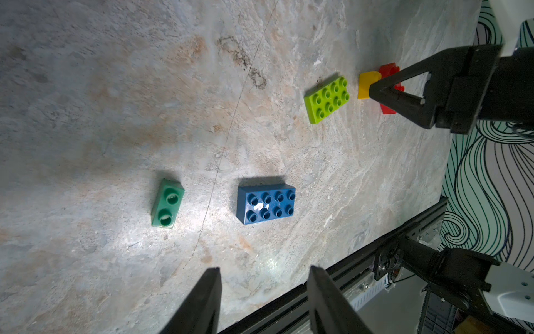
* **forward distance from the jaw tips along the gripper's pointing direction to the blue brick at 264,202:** 0.092 metres
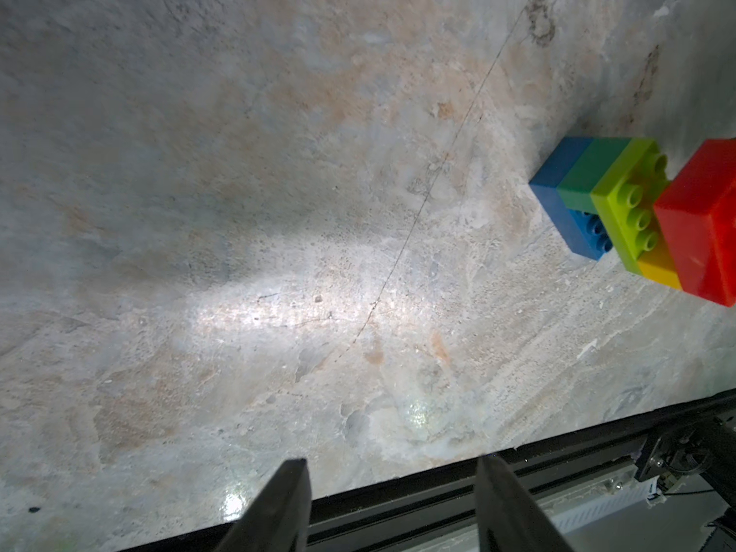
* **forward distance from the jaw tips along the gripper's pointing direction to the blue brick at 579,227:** 0.114 metres
